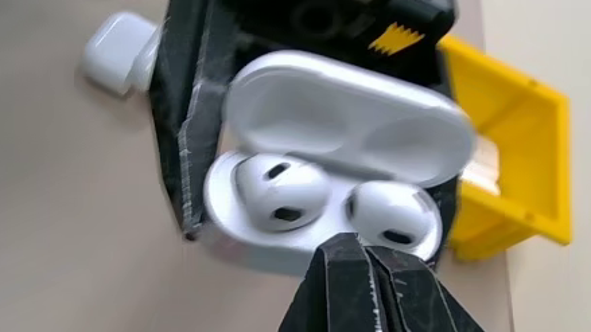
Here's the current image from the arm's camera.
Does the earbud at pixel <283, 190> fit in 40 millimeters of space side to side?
Yes
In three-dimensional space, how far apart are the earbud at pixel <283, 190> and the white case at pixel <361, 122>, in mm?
22 millimeters
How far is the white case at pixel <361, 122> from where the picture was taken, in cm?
10.6 centimeters
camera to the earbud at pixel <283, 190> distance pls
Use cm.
9.8 centimeters
